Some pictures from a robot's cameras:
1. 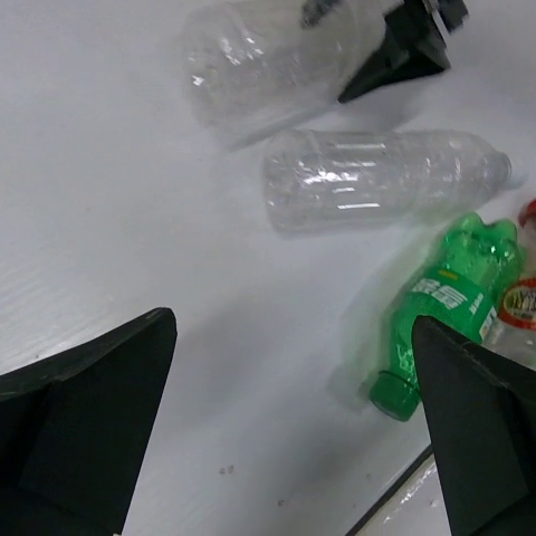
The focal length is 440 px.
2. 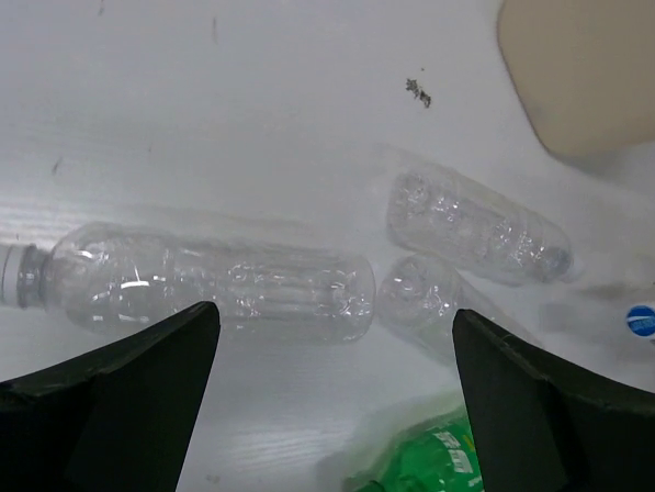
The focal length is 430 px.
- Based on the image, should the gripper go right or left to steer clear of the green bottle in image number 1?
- left
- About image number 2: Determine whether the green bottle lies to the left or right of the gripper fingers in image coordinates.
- right
